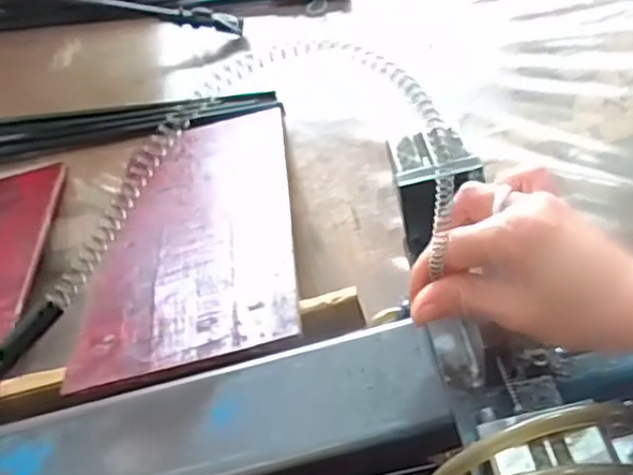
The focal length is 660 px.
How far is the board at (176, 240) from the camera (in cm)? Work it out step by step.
Edges: (280, 109), (63, 393)
True size: about 31.4 cm
Size in pixels = sqrt((280 - 63)^2 + (393 - 109)^2) = 357 px
Depth = focal length * true size / size in pixels = 660 * 31.4 / 357 = 58.1 cm
